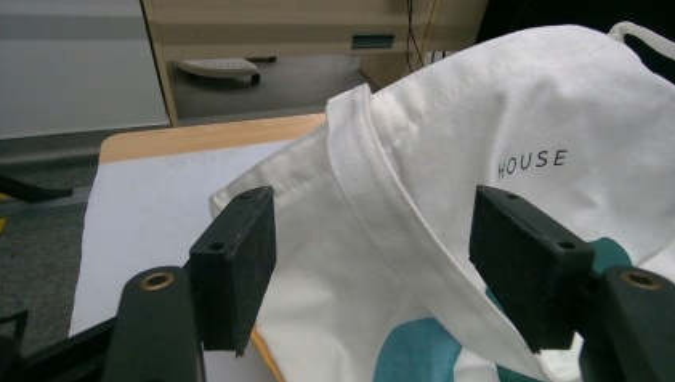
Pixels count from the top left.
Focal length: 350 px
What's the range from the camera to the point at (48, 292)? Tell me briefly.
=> Its depth is about 92.2 cm.
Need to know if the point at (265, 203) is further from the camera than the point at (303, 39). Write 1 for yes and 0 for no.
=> 0
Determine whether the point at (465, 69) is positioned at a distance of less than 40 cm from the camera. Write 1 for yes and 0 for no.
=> 1
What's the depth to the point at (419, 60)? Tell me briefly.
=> Around 170.8 cm.
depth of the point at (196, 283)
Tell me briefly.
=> 7.0 cm from the camera.
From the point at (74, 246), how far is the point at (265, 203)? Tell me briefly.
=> Approximately 123.0 cm.
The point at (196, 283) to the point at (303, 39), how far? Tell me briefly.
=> Best guess: 154.6 cm.
